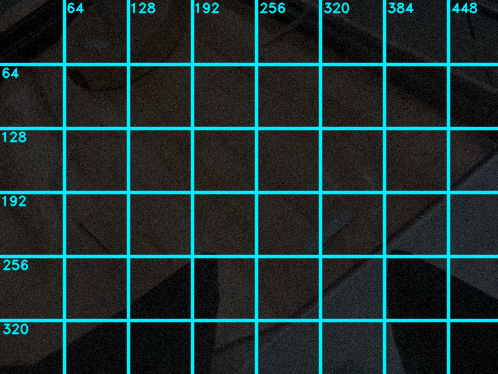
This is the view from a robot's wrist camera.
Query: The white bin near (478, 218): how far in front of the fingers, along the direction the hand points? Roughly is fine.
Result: 12 centimetres
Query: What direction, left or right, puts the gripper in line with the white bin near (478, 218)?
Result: right
